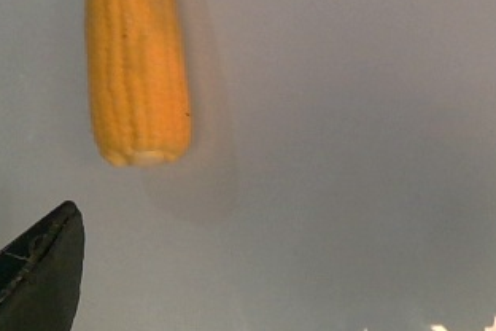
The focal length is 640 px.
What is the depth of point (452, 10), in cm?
35.8
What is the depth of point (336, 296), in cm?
32.8
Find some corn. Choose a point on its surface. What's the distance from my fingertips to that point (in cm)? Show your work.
Where the fingertips would meet: pixel (341, 229), depth ≈ 10.0 cm
Corn: pixel (135, 27), depth ≈ 32.0 cm
Ahead = object depth - fingertip depth = 32.0 - 10.0 = 22.0 cm
Right of the fingertips ≈ -8.6 cm
Down from the fingertips ≈ -5.2 cm
Total distance = sqrt(ahead^2 + right^2 + down^2) = sqrt(22.0^2 + (-8.6)^2 + (-5.2)^2) = 24.2 cm
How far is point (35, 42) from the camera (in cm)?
38.4
